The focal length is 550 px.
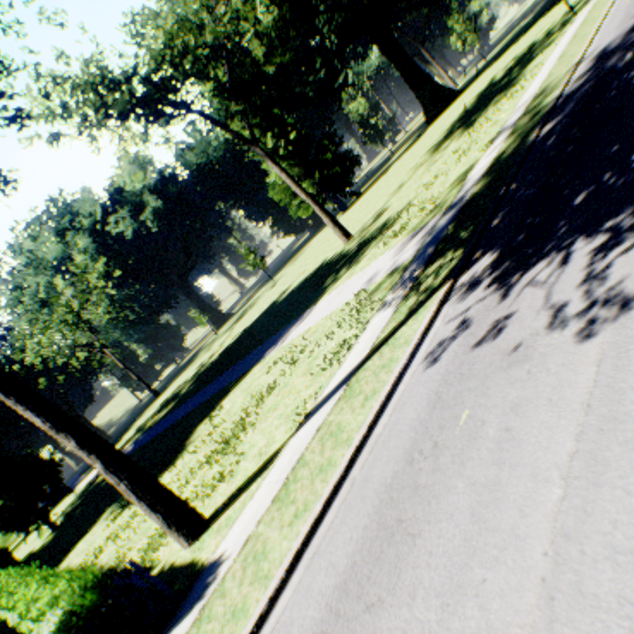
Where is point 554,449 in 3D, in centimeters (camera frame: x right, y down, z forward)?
(242, 136, 542)

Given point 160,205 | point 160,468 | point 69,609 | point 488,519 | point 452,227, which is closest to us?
point 488,519

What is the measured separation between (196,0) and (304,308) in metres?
21.1

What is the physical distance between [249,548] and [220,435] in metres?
10.4

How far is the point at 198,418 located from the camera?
2772 cm

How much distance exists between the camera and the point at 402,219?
25.6m

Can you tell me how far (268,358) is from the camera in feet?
81.6

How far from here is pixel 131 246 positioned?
77.0 meters

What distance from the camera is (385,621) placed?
543 centimetres

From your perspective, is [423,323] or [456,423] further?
[423,323]

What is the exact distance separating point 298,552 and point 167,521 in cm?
543

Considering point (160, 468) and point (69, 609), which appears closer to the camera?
point (69, 609)

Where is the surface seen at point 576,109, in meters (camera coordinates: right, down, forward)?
(7.52, -5.97, 15.86)

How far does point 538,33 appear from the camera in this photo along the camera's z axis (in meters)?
46.3

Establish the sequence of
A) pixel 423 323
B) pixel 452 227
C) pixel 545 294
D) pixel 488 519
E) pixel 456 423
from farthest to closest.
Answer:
pixel 452 227
pixel 423 323
pixel 545 294
pixel 456 423
pixel 488 519

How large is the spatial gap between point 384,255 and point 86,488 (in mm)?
39230

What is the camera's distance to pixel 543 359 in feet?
22.6

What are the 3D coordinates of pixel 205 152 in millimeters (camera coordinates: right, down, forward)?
(-14424, -21316, 73674)

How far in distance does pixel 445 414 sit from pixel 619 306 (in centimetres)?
271

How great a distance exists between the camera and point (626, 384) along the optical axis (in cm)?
533

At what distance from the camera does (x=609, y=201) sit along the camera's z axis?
9.07m

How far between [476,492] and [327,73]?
64492 mm

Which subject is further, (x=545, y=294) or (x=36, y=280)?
(x=36, y=280)
